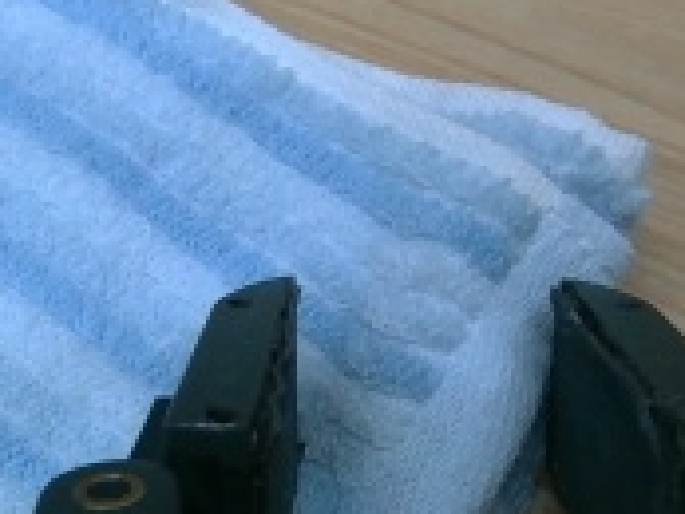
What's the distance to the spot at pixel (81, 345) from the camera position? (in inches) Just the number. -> 4.1
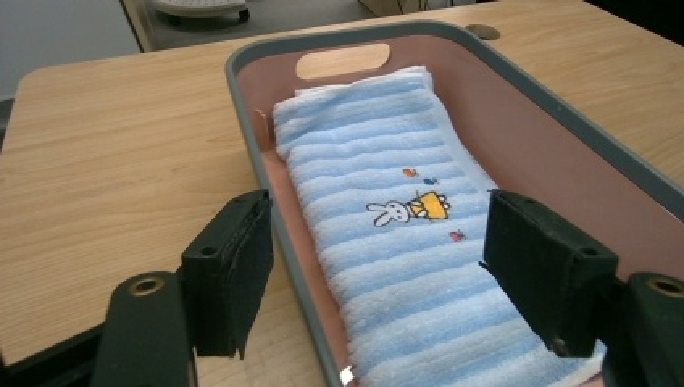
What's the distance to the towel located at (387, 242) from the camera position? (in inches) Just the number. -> 8.8
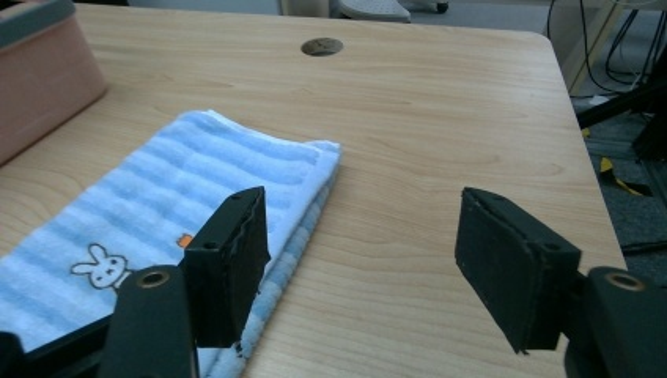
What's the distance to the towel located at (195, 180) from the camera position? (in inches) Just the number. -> 8.8
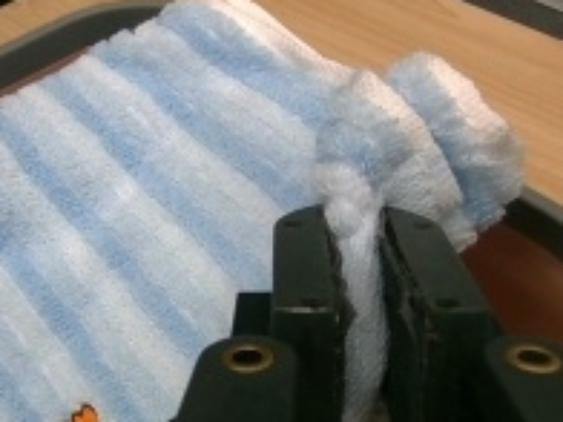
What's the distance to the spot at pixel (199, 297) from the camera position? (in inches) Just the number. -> 4.9
